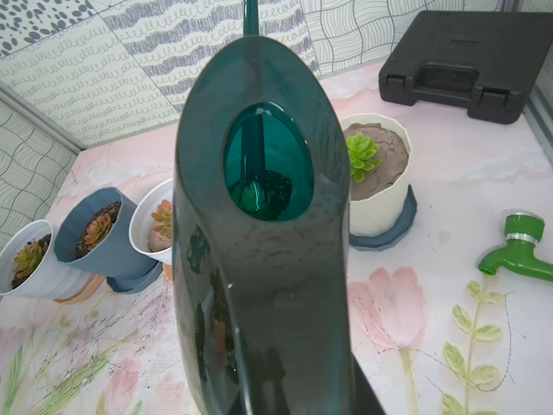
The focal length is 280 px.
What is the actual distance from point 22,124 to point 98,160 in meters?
0.208

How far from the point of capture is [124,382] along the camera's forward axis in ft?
1.563

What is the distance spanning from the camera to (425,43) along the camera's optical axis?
491mm

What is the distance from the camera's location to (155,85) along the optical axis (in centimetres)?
75.7

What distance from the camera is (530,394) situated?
0.894 feet

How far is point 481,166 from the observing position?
0.406m

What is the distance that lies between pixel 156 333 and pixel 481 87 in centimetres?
63.8

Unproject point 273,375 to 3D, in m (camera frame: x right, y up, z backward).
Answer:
(0.000, -0.034, -0.063)

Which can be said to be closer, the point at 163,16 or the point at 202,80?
the point at 202,80

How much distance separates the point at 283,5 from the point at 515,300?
61.6cm

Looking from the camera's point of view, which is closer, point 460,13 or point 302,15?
point 460,13

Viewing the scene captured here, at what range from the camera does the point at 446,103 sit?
1.509ft

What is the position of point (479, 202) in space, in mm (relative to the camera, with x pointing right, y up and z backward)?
(294, 7, -381)

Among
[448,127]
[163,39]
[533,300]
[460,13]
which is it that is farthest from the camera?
[163,39]

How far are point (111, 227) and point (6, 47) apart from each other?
54.6cm

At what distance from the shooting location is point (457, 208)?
390 mm

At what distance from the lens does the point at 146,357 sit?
1.580ft
